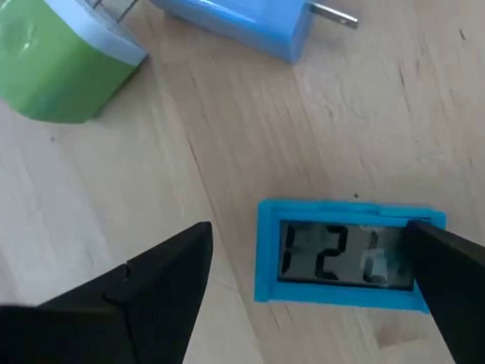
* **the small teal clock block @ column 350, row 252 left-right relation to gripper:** Right.
